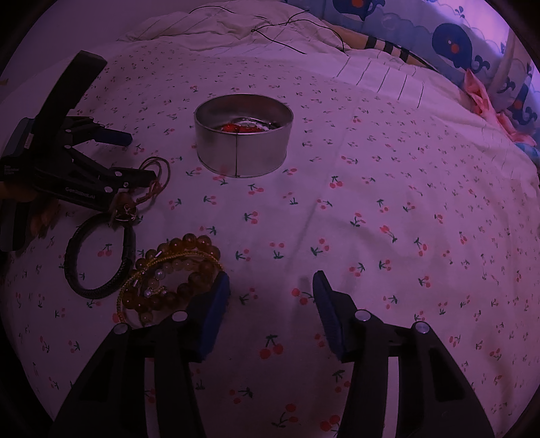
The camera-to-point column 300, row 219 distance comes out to 16.2 centimeters.
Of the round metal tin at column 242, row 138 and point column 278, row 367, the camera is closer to point column 278, row 367.
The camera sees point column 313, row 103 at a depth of 28.2 centimeters.
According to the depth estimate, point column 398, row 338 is 6.2 centimeters from the camera.
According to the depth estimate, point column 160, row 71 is 35.7 centimeters from the camera.
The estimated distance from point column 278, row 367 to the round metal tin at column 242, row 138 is 16.8 centimeters.
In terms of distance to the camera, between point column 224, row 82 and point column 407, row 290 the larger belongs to point column 224, row 82.
